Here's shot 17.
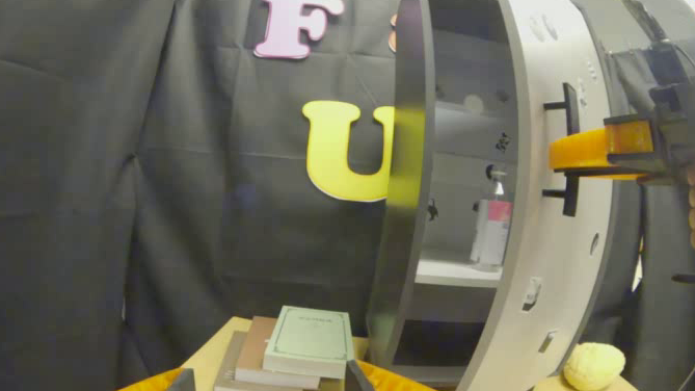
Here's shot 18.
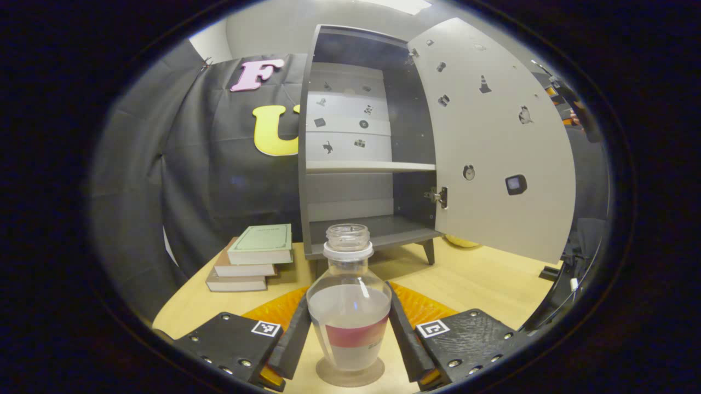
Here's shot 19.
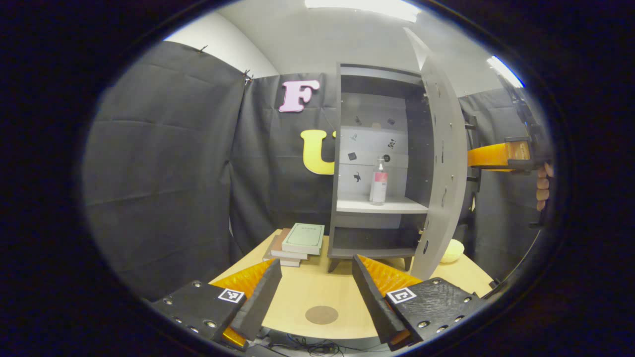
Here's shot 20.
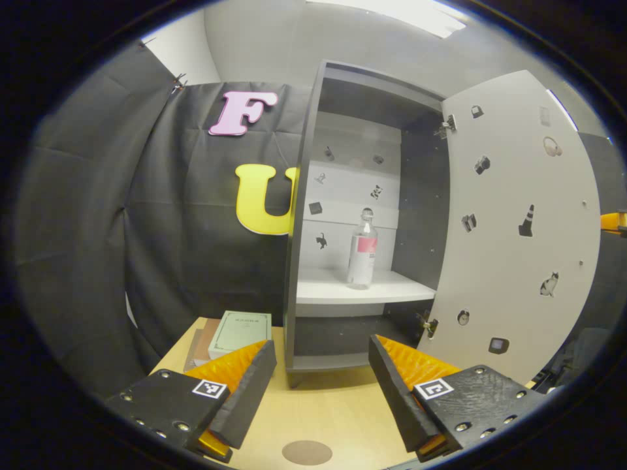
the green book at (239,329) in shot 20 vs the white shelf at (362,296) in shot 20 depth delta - 15.1 cm
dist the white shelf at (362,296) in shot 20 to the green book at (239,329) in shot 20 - 42.3 cm
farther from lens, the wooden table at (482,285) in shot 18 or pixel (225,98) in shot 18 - pixel (225,98) in shot 18
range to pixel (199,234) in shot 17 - 92.8 cm
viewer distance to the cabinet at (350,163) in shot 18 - 36.8 cm
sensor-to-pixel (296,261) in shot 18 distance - 57.7 cm
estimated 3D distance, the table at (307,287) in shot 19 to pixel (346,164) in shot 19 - 68.4 cm
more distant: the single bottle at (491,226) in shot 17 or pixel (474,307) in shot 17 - pixel (474,307) in shot 17
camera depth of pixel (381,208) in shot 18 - 70.5 cm
